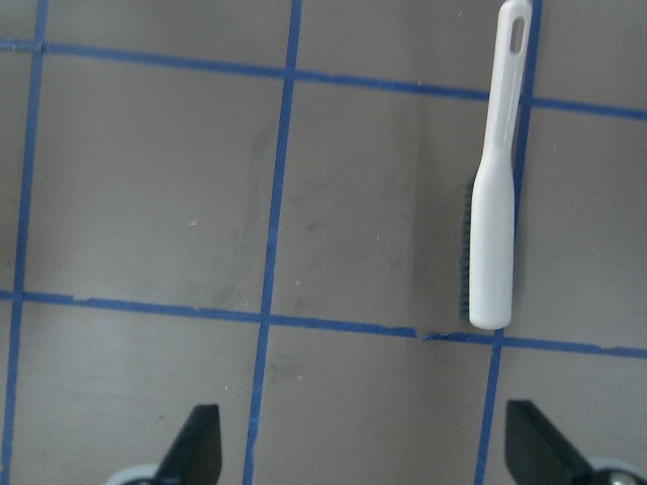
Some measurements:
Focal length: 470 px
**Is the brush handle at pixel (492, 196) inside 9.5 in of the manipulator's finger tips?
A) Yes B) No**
B

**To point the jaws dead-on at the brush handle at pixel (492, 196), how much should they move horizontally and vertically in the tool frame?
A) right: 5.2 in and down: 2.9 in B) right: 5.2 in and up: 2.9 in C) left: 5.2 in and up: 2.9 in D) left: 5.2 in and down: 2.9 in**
B

